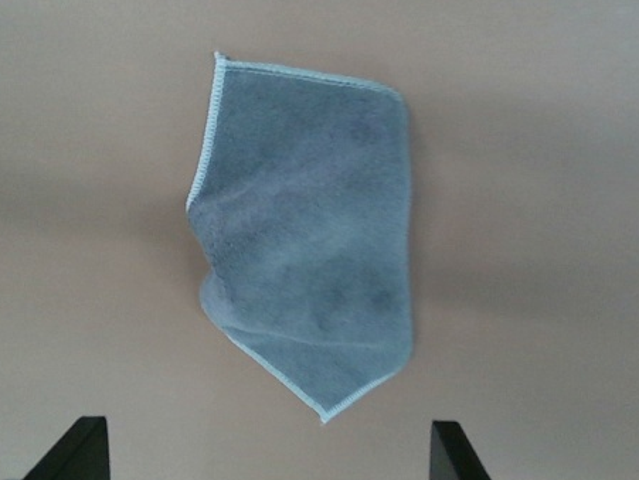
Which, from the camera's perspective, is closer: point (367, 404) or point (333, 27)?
point (333, 27)

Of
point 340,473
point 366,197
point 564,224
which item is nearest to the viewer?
point 366,197

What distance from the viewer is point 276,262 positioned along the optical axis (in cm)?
34.3

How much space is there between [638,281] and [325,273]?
0.700ft

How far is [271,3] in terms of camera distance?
30.0 centimetres

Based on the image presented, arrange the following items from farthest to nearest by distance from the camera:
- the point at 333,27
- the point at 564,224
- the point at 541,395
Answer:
the point at 541,395 > the point at 564,224 > the point at 333,27

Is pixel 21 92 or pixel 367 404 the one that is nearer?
pixel 21 92

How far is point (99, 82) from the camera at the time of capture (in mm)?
316

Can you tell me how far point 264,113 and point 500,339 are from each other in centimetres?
22.6

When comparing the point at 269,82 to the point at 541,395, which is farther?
the point at 541,395

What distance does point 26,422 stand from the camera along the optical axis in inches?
16.34

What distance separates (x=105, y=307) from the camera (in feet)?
1.235

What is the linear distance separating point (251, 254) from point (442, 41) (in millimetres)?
168

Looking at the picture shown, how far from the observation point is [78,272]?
14.39 inches

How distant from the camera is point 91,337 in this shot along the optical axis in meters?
0.386

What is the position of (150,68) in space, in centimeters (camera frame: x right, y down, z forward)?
(-9.8, -9.9, 31.3)

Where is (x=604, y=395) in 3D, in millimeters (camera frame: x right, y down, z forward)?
(211, 116, 410)

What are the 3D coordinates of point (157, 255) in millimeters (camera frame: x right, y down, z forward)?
(-107, 10, 361)

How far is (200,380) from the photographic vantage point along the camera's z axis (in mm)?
401

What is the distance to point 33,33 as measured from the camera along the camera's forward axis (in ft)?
0.998

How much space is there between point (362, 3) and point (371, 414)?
286 mm

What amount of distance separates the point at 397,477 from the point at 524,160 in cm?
26.8

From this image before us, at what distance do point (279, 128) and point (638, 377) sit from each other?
316 millimetres
